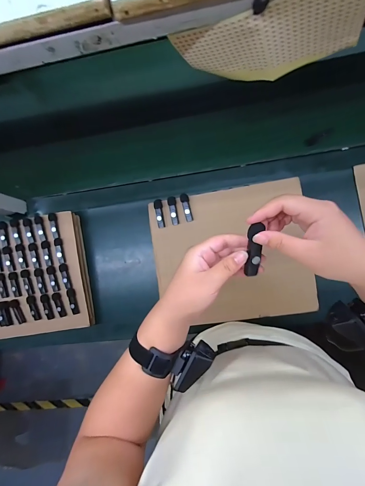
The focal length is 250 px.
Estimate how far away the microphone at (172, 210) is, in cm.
58.8
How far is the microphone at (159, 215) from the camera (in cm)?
59.3
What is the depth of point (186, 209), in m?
0.580
